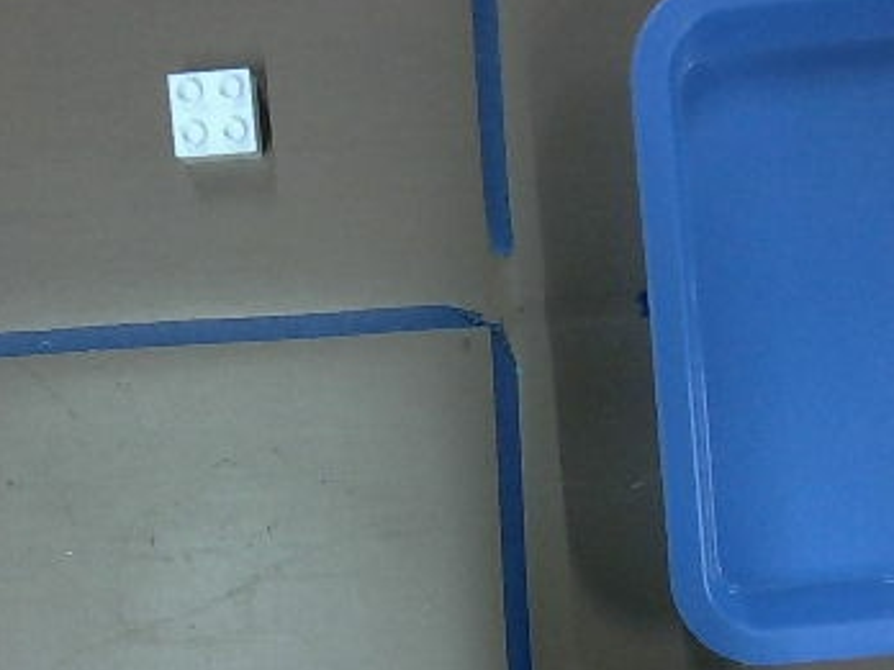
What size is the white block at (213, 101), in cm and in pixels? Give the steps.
Physical size: about 3.5 cm
Edges: (210, 69), (219, 159)
Size in pixels = sqrt((219 - 210)^2 + (159 - 69)^2) = 90 px
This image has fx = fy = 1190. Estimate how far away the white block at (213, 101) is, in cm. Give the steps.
Distance from the camera = focal length * physical size / size in pixels = 1190 * 3.5 / 90 = 46.3 cm
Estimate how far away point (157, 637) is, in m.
0.508
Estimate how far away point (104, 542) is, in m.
0.503
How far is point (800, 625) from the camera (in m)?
0.474
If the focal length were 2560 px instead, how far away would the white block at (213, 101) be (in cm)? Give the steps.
Distance from the camera = focal length * physical size / size in pixels = 2560 * 3.5 / 90 = 99.6 cm
